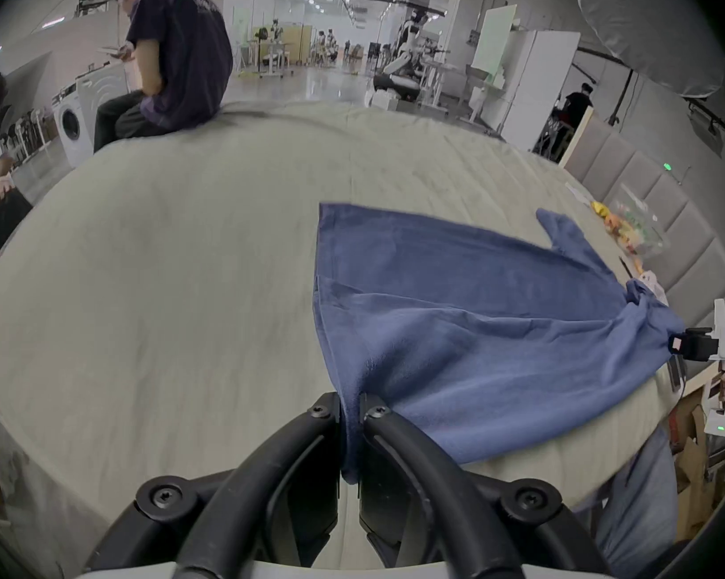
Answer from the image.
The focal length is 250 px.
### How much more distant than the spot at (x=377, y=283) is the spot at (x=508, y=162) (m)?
0.406

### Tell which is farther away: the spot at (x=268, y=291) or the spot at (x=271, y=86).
spot at (x=271, y=86)

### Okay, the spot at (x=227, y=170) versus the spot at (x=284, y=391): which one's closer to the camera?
spot at (x=284, y=391)

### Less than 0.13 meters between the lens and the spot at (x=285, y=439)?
Yes.

